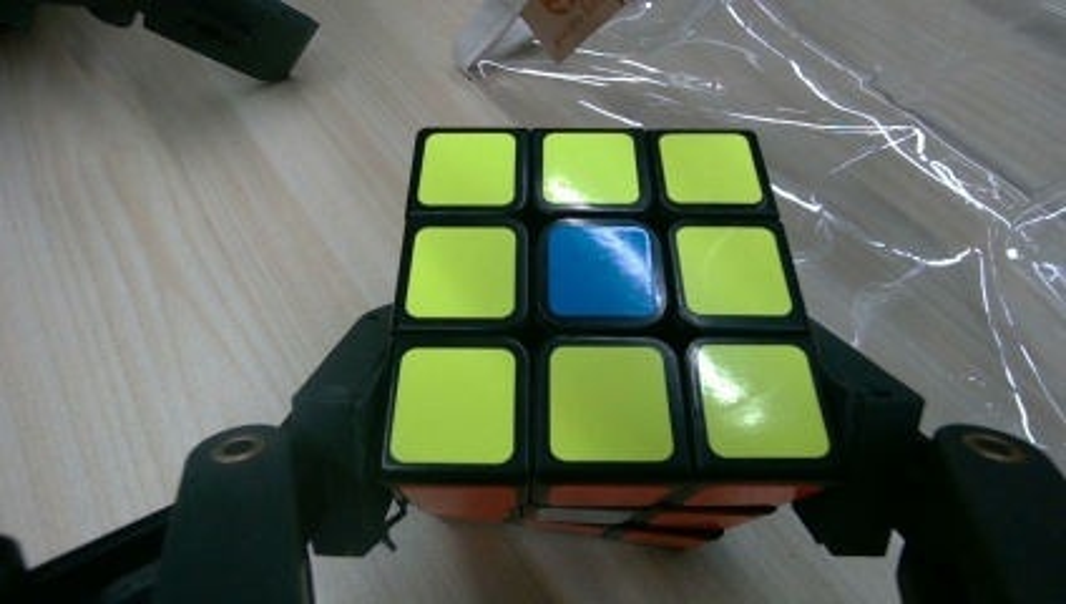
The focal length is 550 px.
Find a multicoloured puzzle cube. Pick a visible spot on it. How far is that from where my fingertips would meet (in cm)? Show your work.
Where the fingertips would meet: pixel (575, 333), depth: about 11.2 cm
Multicoloured puzzle cube: pixel (604, 411), depth: about 6.0 cm
Forward = object depth - fingertip depth = 6.0 - 11.2 = -5.2 cm
Right of the fingertips: about -0.1 cm
Down from the fingertips: about 0.5 cm
Distance = sqrt(forward^2 + right^2 + down^2) = sqrt((-5.2)^2 + (-0.1)^2 + 0.5^2) = 5.2 cm
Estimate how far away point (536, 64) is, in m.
0.18
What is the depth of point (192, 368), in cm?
12.9
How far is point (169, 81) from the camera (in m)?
0.18
